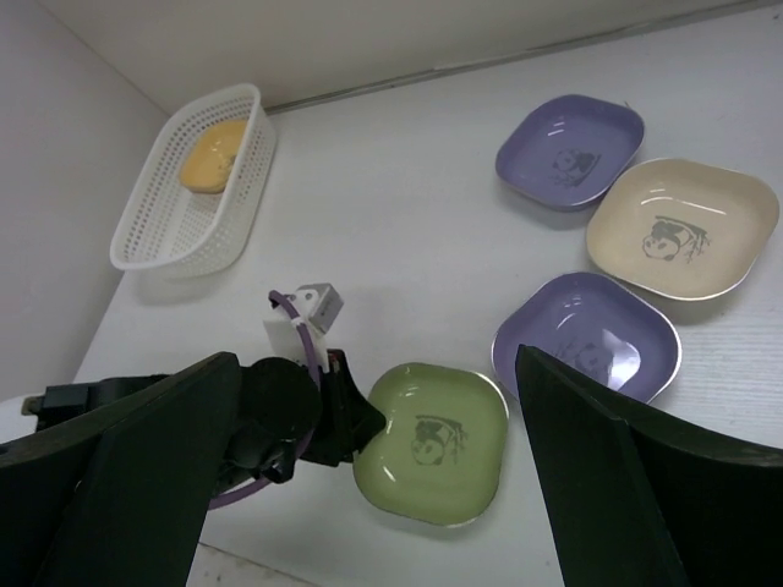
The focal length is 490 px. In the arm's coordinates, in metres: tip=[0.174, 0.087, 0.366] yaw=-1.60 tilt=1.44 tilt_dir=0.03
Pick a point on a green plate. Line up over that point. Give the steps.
Green plate: pixel (436, 448)
Where the gripper would land: (561, 505)
Offset right in the picture ≈ -0.108 m
Offset up in the picture ≈ 0.060 m
Picture right, in the arm's axes = (cos(yaw), sin(yaw)) = (cos(-1.60), sin(-1.60)) = (-0.029, -1.000)
Picture up, in the arm's axes = (-sin(yaw), cos(yaw)) = (1.000, -0.029)
Move = offset right × picture right + offset up × picture up = -0.108 × (-0.029, -1.000) + 0.060 × (1.000, -0.029) = (0.063, 0.106) m
New position = tip + move = (0.174, 0.087) + (0.063, 0.106) = (0.237, 0.193) m
Length of the move = √(0.063² + 0.106²) = 0.123 m
Already lined up (within 0.02 m)? 0.123 ≥ 0.02, so no
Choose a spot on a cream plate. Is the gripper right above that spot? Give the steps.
Cream plate: pixel (679, 225)
Where the gripper would land: (561, 505)
Offset right in the picture ≈ 0.163 m
Offset up in the picture ≈ 0.246 m
Picture right, in the arm's axes = (cos(yaw), sin(yaw)) = (cos(-1.60), sin(-1.60)) = (-0.029, -1.000)
Picture up, in the arm's axes = (-sin(yaw), cos(yaw)) = (1.000, -0.029)
Move = offset right × picture right + offset up × picture up = 0.163 × (-0.029, -1.000) + 0.246 × (1.000, -0.029) = (0.241, -0.170) m
New position = tip + move = (0.174, 0.087) + (0.241, -0.170) = (0.415, -0.083) m
Length of the move = √(0.241² + (-0.170)²) = 0.295 m
Lined up (within 0.02 m)? 0.295 ≥ 0.02, so no
